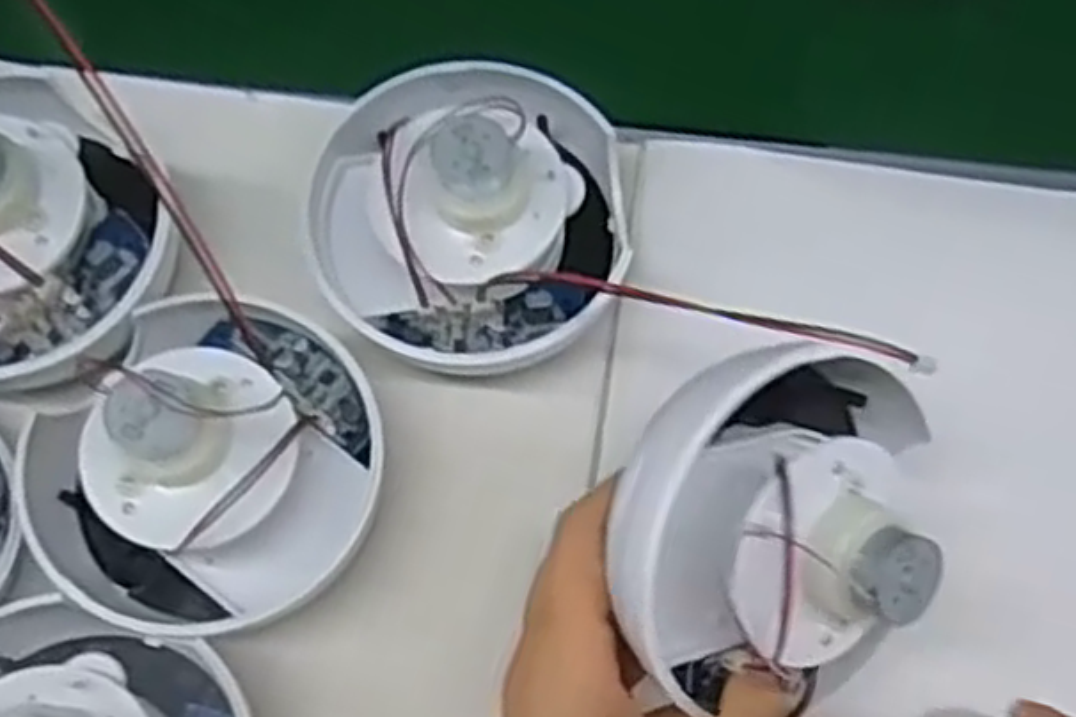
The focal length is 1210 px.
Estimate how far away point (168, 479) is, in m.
0.335
